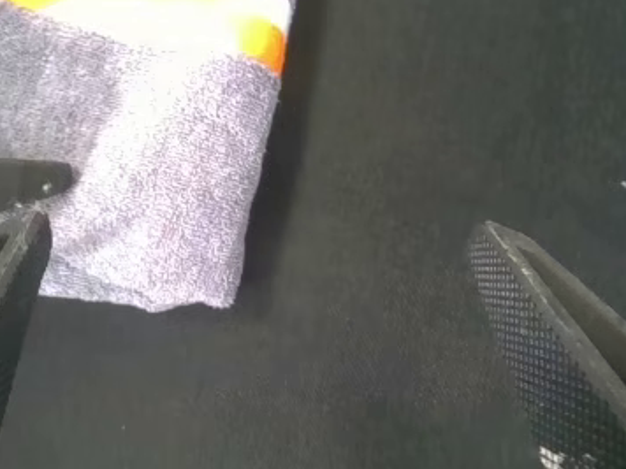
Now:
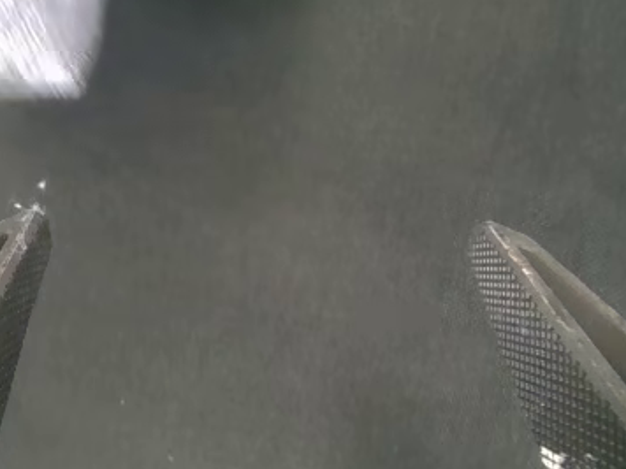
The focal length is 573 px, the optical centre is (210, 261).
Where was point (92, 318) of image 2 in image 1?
[92, 346]
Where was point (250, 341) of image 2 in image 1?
[248, 368]
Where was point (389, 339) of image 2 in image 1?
[383, 367]
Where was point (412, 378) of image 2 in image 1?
[405, 404]
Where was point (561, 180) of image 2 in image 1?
[548, 212]
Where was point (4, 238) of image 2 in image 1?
on the gripper
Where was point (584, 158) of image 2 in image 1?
[570, 192]
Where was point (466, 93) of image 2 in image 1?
[457, 127]
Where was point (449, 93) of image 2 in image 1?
[440, 127]
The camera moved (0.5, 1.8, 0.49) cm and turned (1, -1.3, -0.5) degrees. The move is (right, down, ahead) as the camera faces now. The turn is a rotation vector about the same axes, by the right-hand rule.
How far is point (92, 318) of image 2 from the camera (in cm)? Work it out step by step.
Same point in image 1: (92, 346)
Lens distortion: small
Without the rotation = (92, 346) rotated by (-1, 1.3, 0.5) degrees = (104, 355)
Parallax in y = 355 - 318 = 37 px
Pixels from centre = 355 - 261 = 94 px
Depth = (focal length * move down - pixels from centre * move ahead) / parallax = (573 * 1.8 - 94 * 0.49) / 37 = (1031.4 - 46.06) / 37 = 985.34 / 37 = 26.6 cm
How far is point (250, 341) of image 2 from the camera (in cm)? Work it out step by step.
Same point in image 1: (248, 368)
Lens distortion: small
Without the rotation = (248, 368) rotated by (-1, 1.3, 0.5) degrees = (260, 379)
Parallax in y = 379 - 341 = 38 px
Pixels from centre = 379 - 261 = 118 px
Depth = (focal length * move down - pixels from centre * move ahead) / parallax = (573 * 1.8 - 118 * 0.49) / 38 = (1031.4 - 57.82) / 38 = 973.58 / 38 = 25.6 cm
